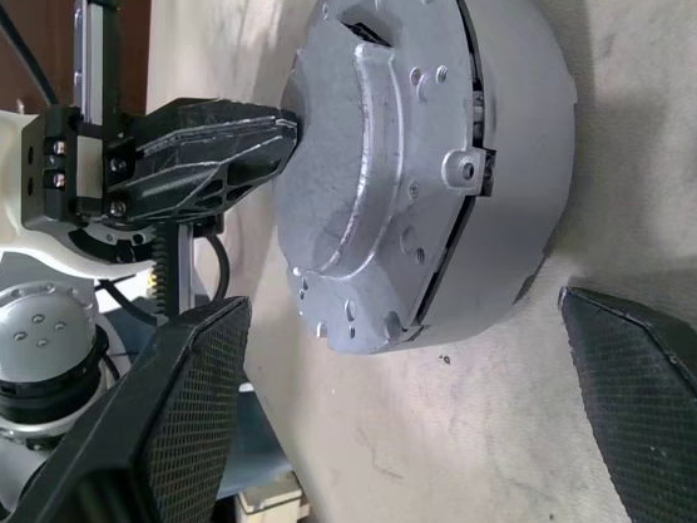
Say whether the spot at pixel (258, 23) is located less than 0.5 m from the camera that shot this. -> Yes
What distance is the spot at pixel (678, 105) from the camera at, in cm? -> I'd estimate 8 cm.
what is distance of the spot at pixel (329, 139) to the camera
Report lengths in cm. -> Somewhere near 11 cm.
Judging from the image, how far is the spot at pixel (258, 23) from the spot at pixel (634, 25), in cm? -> Approximately 19 cm.
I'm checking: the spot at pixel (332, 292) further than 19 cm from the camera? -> No
